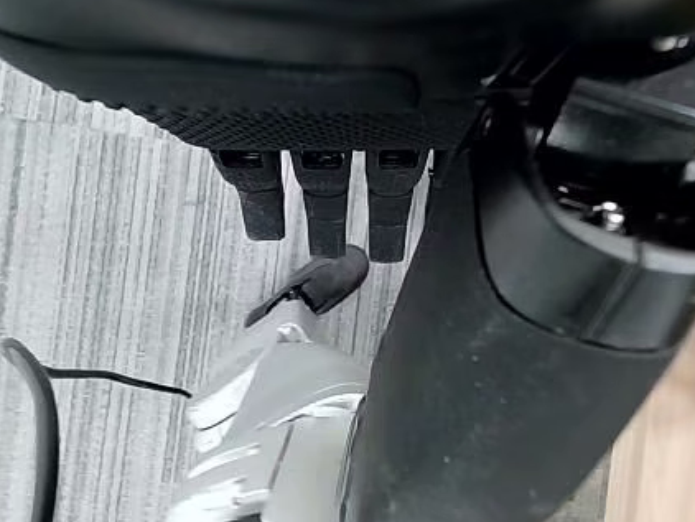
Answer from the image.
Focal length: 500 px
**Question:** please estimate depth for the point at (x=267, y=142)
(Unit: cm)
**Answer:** roughly 9.5 cm

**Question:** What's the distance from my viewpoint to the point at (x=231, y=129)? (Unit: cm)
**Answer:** roughly 8.8 cm

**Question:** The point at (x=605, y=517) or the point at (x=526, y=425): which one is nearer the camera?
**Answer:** the point at (x=526, y=425)

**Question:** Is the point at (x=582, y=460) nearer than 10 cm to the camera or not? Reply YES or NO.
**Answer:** YES

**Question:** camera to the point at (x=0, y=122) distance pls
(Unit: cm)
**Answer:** roughly 64.2 cm

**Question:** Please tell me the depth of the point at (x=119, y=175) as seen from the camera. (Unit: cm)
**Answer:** roughly 65.9 cm

